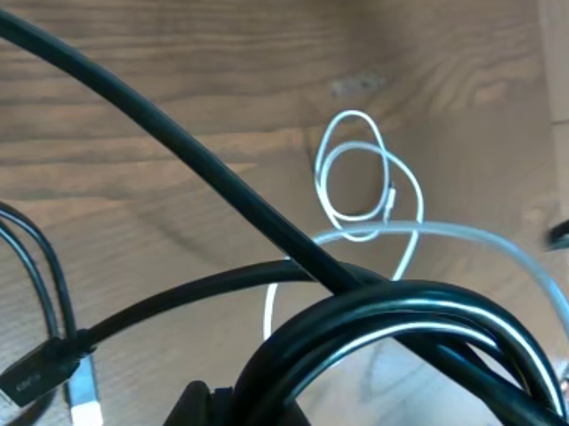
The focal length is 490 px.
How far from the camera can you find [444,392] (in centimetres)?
52.7

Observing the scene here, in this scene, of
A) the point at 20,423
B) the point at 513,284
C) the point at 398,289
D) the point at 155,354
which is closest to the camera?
the point at 398,289

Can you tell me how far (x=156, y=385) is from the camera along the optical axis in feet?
0.902

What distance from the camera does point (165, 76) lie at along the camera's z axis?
0.290 metres

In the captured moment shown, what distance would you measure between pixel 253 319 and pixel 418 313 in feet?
0.865

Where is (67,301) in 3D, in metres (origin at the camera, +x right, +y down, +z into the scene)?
(-0.110, 0.045, 0.238)

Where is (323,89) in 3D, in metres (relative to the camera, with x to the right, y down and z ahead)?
(0.029, -0.097, 0.399)

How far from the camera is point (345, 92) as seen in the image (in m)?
0.421

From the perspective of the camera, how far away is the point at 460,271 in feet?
1.855

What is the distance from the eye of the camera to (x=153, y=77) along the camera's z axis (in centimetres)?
28.4

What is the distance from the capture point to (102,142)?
0.848 ft

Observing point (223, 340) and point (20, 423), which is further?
point (223, 340)

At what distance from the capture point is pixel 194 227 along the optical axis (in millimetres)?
301

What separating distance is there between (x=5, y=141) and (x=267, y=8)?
0.211 meters

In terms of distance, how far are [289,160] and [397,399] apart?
25.3 centimetres

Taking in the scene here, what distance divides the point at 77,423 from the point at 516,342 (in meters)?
0.230

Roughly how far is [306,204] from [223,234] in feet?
0.280

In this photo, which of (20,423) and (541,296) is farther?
(541,296)

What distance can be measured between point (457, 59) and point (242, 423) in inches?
22.78

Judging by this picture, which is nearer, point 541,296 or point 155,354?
point 155,354

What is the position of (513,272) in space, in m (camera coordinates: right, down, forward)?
(0.301, 0.080, 0.677)

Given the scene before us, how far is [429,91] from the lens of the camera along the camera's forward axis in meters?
0.527

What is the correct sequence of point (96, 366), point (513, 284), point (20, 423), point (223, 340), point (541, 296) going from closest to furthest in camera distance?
1. point (20, 423)
2. point (96, 366)
3. point (223, 340)
4. point (513, 284)
5. point (541, 296)
